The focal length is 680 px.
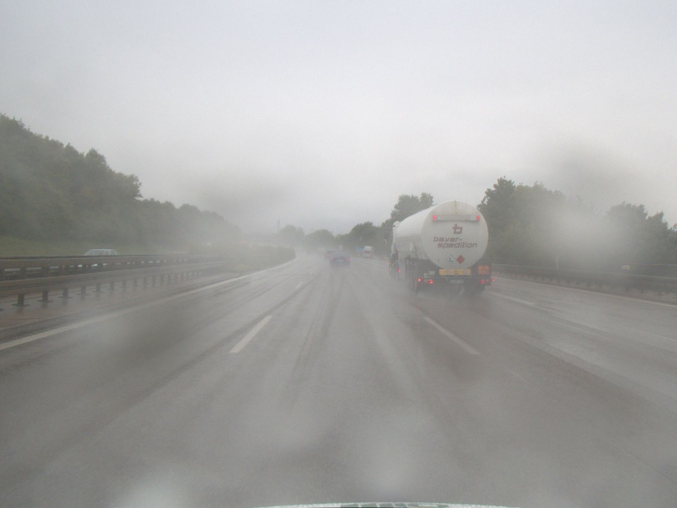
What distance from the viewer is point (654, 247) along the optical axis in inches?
2148

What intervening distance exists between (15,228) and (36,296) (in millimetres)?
66111

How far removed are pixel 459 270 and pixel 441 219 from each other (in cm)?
177

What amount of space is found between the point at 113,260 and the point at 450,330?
1420cm

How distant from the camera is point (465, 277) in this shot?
76.0 feet

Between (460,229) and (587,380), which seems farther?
(460,229)

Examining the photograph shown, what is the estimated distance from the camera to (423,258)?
2320cm

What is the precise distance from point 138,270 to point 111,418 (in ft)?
65.7

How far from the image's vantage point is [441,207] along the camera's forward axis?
22953 mm

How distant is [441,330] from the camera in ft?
75.9

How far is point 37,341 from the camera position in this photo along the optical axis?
12.0 m

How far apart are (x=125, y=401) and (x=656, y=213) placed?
223 feet

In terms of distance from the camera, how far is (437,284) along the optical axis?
2266cm

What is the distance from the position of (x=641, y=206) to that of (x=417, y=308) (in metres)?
51.6

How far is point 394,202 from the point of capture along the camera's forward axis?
76.4 feet

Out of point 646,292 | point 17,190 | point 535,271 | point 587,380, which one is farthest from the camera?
point 17,190

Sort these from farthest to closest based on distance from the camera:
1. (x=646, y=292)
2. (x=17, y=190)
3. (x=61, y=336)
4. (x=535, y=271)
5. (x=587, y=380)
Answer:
(x=17, y=190)
(x=646, y=292)
(x=535, y=271)
(x=61, y=336)
(x=587, y=380)

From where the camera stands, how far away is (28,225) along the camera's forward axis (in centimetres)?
7854

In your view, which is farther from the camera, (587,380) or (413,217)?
(413,217)

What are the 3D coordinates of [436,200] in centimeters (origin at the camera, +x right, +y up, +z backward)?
(335, 173, -2314)

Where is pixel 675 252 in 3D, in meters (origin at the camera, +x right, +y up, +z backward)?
(26.57, 0.12, -53.13)

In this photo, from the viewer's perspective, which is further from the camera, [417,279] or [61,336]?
[417,279]

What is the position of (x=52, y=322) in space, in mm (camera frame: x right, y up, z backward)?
(-6192, -1412, -15003)
